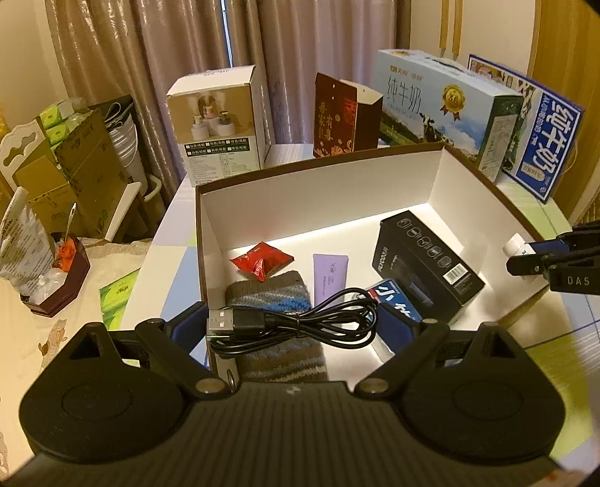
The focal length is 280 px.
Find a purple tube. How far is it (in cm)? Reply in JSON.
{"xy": [330, 268], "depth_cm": 34.0}
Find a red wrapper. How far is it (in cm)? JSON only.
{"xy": [263, 257], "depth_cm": 33.4}
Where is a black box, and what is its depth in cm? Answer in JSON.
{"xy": [436, 280], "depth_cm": 24.3}
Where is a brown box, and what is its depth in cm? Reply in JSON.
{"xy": [347, 107], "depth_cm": 39.1}
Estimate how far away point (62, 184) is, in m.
0.69
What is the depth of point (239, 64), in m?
1.09
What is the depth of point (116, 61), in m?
1.01
